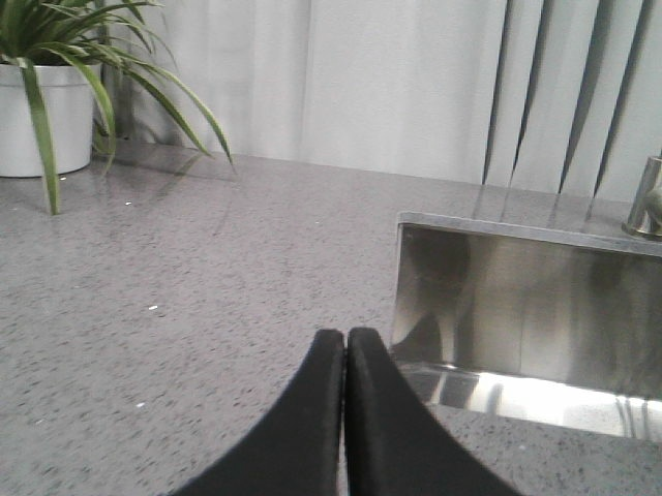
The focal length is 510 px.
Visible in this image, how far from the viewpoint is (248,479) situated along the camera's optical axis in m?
0.063

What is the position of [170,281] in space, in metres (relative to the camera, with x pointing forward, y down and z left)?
(0.392, 0.043, 0.114)

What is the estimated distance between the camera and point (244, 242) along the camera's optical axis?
47.8 cm

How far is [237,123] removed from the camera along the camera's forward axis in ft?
2.589

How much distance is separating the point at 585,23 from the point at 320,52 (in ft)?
1.138

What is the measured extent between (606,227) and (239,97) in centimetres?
53.1

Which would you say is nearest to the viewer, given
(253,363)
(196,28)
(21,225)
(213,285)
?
(253,363)

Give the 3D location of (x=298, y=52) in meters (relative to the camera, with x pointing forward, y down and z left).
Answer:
(0.731, -0.249, 0.029)

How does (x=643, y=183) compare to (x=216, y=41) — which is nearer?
(x=643, y=183)

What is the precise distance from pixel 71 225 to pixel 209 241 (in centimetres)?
12.9

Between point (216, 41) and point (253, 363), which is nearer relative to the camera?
point (253, 363)

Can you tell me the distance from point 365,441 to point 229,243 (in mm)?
404

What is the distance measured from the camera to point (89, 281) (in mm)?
380

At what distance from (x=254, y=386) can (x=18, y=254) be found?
0.819 feet

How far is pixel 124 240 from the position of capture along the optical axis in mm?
457

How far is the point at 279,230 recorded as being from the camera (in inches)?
20.19

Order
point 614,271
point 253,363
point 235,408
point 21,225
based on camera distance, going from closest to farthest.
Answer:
point 235,408 → point 253,363 → point 21,225 → point 614,271

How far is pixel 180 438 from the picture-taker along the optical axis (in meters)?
0.246

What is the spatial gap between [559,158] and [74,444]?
692 millimetres

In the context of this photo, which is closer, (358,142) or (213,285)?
(213,285)

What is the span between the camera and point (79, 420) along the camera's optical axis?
0.251m

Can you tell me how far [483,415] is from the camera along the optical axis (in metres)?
0.281

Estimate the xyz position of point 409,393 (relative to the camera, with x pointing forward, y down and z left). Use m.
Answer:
(0.088, 0.029, -0.015)
